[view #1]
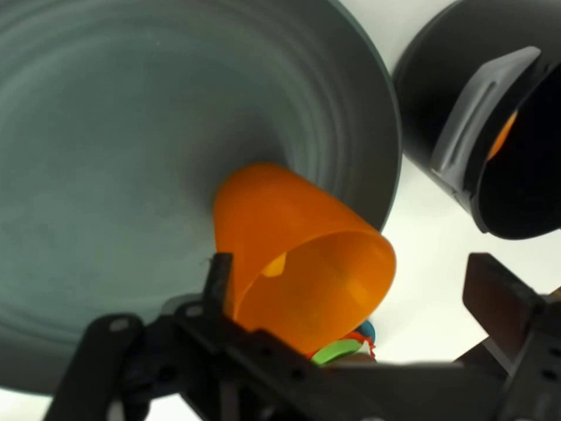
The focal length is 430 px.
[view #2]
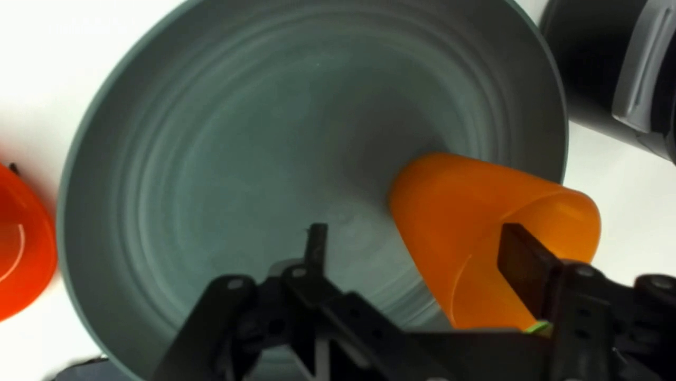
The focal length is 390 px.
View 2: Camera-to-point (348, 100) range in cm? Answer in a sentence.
From the look of it, point (348, 100) is 19.4 cm from the camera.
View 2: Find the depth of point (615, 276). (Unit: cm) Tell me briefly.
The distance between the lens and point (615, 276) is 36.9 cm.
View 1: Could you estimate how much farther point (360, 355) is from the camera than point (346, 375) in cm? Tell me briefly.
Relative to point (346, 375), point (360, 355) is further back by 26.2 cm.
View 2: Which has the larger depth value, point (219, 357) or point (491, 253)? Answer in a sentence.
Given point (219, 357) and point (491, 253), the farther one from the lens is point (491, 253).
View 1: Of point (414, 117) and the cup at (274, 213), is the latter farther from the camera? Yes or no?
No
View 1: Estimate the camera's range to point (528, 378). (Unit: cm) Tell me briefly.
The distance between the lens and point (528, 378) is 8.4 cm.
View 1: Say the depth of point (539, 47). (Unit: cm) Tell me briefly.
The distance from the camera to point (539, 47) is 17.3 cm.
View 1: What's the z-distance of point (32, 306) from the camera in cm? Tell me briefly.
Measured from the camera, point (32, 306) is 24.2 cm away.
